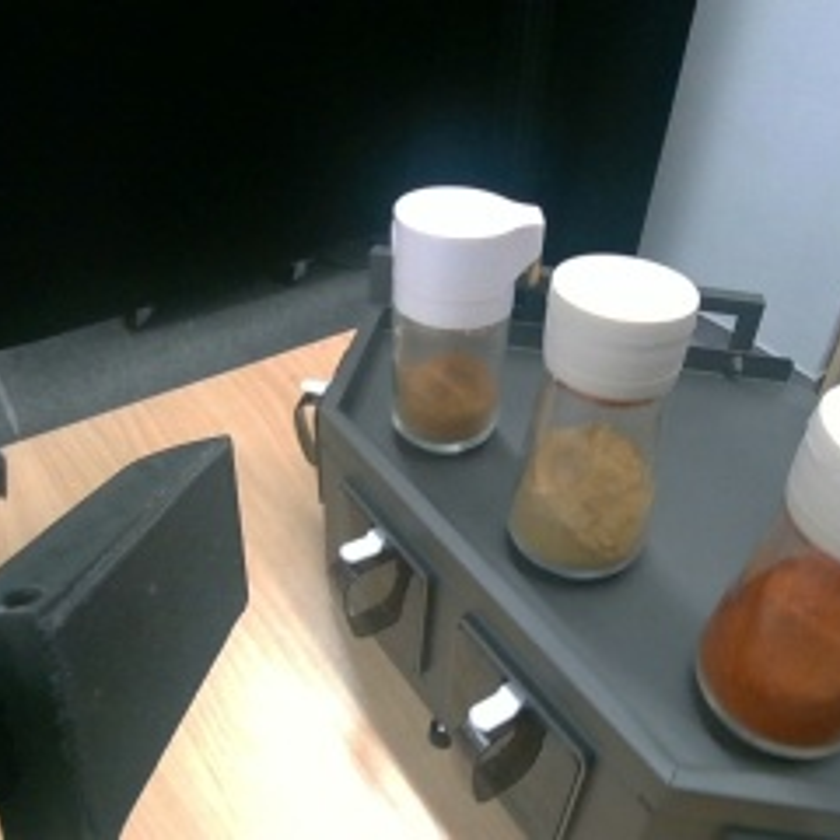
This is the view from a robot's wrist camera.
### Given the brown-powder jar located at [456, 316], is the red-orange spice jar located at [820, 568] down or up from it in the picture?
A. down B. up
A.

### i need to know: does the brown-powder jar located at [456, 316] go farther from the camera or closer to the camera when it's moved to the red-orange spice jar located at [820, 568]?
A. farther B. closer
B.

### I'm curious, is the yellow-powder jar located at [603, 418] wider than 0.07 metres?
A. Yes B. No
B.

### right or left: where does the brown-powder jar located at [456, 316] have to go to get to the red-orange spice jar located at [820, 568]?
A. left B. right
B.

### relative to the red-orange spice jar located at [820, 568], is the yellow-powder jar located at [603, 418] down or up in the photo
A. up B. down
A.

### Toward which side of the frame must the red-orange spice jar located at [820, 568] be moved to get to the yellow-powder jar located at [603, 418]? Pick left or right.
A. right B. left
B.

